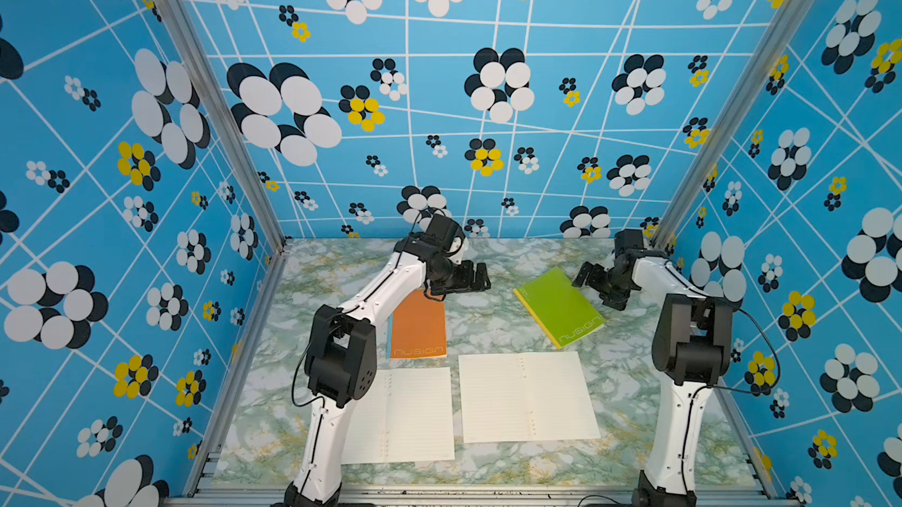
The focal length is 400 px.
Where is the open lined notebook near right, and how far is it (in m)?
(522, 396), 0.927 m
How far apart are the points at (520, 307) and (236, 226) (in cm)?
78.6
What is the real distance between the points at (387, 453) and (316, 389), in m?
0.319
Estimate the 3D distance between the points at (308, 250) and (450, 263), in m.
0.570
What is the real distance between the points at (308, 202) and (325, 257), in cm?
16.8
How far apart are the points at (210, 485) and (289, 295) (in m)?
0.479
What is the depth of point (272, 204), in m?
1.165
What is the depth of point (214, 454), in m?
0.860
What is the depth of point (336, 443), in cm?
61.4
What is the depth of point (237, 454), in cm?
84.3
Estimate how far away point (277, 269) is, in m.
1.203
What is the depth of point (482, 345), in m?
1.004
